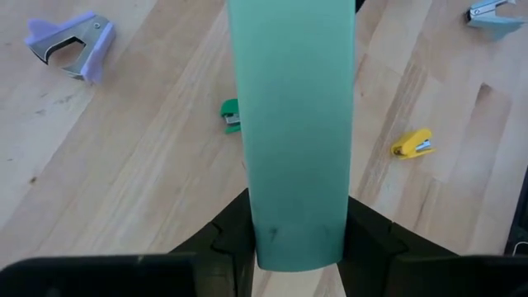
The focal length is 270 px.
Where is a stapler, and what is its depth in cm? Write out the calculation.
Location: (411, 147)
Edges: (391, 151), (429, 139)
Apparent size = √((429 - 391)² + (151 - 139)²) = 40 px
Real size ≈ 3.7 cm
Depth = focal length · real size / apparent size = 270 · 3.7 / 40 = 25.0 cm
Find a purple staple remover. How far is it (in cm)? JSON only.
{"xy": [88, 30], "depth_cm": 19.8}
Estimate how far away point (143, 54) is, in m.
0.218
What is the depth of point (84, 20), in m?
0.198
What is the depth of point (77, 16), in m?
0.209
